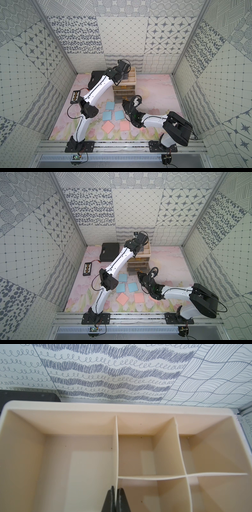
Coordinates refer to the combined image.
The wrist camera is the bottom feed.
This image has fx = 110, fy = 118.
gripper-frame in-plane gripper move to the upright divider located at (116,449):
right by 0.1 cm / up by 2.7 cm
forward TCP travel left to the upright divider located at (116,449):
2.7 cm
